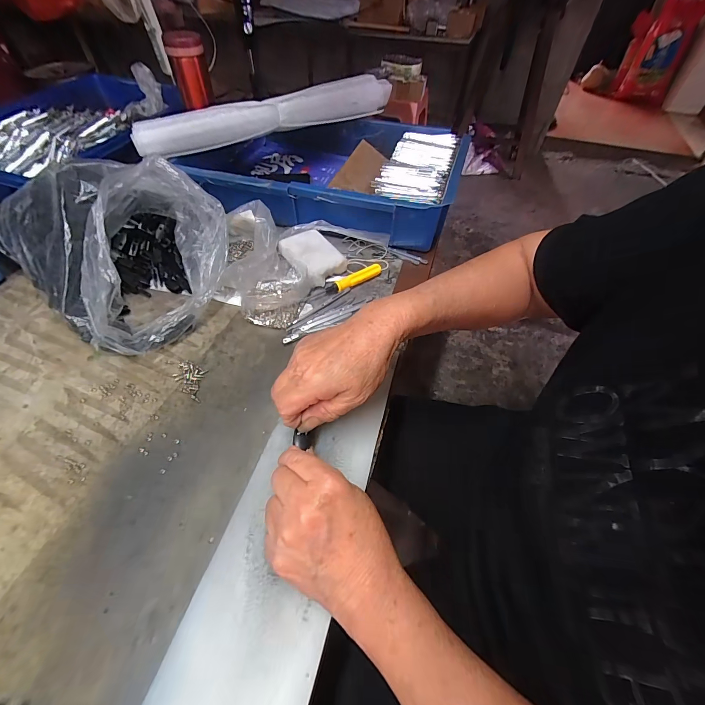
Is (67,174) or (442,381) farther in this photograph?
(442,381)

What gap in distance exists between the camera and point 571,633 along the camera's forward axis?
0.198 meters

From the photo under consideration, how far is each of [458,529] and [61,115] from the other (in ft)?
2.890

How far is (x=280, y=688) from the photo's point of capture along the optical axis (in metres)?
0.208

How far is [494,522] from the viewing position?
11.93 inches

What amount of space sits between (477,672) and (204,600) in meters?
0.177

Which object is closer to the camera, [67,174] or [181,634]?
[181,634]

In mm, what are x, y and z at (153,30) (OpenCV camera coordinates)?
(-769, -1245, 1251)

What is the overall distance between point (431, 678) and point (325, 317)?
0.310m

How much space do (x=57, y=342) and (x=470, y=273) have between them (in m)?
0.448

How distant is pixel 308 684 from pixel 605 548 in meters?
0.192

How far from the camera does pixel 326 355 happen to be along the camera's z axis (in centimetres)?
25.2

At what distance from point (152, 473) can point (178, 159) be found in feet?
1.461

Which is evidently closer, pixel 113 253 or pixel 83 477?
pixel 83 477

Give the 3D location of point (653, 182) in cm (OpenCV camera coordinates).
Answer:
(148.9, -84.3, 163.8)

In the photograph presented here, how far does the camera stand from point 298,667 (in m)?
0.214

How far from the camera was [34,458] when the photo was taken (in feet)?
0.972

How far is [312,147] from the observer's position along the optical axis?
0.634 metres

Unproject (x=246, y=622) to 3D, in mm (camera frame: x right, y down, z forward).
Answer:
(-70, 177, 226)

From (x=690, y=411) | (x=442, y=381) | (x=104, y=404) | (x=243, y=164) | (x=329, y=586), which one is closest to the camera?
(x=690, y=411)

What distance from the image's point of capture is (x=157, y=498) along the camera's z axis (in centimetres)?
28.0

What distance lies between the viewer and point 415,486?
43.1 centimetres

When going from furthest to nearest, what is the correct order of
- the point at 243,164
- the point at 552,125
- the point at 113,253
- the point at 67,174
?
the point at 552,125 > the point at 243,164 > the point at 113,253 > the point at 67,174
